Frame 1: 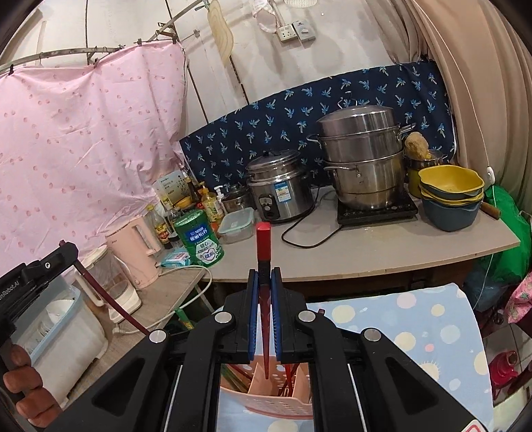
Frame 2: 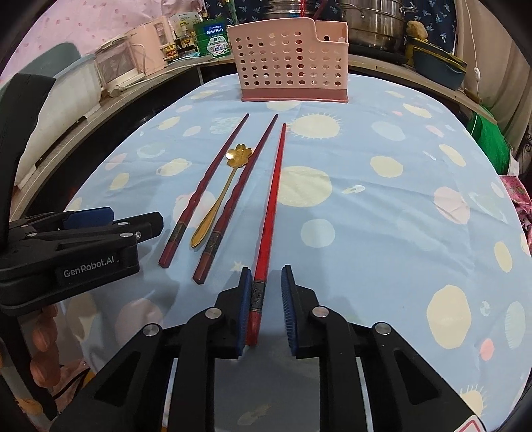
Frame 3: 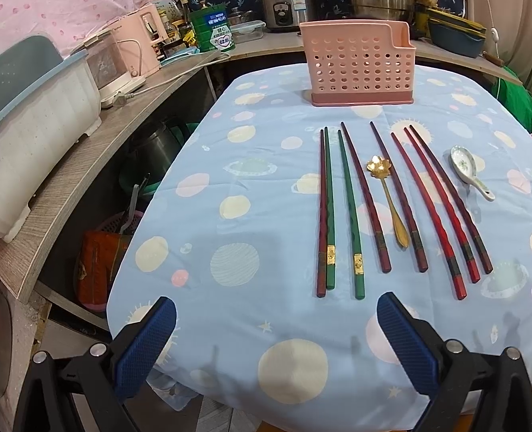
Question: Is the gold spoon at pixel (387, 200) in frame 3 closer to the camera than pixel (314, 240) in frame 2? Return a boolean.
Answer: false

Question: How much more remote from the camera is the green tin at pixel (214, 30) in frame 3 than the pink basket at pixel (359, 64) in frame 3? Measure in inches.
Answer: 12.2 inches

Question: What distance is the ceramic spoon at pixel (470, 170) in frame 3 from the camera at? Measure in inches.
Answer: 9.0 inches

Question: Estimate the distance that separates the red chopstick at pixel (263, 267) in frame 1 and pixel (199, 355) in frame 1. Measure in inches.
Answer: 2.5 inches

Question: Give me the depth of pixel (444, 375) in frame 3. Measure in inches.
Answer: 1.9 inches

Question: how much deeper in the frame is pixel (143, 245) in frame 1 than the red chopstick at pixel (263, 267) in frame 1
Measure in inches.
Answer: 22.8 inches

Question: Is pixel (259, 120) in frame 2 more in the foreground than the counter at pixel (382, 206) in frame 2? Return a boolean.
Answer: false

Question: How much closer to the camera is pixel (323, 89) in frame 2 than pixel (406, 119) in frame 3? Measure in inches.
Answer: 1.8 inches

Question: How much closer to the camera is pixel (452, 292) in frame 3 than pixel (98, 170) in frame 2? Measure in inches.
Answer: 4.2 inches

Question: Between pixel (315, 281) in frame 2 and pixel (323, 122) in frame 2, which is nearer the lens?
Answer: pixel (315, 281) in frame 2

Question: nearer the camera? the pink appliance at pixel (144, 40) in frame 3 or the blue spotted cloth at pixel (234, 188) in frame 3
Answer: the blue spotted cloth

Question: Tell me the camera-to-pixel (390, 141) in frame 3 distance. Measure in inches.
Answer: 11.5 inches

